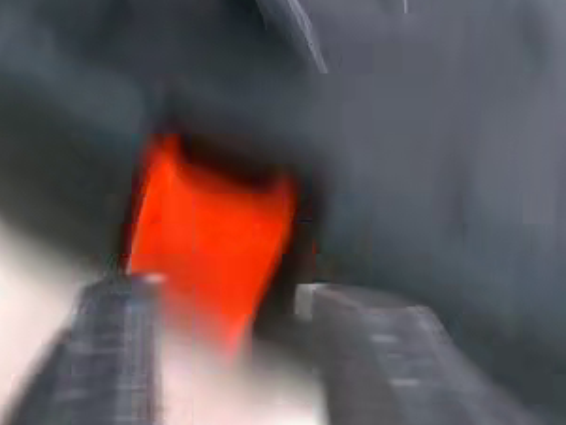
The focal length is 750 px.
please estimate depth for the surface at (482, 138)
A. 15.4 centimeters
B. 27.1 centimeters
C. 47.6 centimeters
A
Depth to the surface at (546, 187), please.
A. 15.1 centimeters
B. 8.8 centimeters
A
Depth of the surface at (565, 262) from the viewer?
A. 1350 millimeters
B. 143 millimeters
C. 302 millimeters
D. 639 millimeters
B
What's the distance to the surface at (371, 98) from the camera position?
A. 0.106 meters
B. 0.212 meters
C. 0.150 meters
C
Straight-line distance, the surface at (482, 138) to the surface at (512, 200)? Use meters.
0.014 meters
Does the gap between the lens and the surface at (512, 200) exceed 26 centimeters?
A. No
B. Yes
A
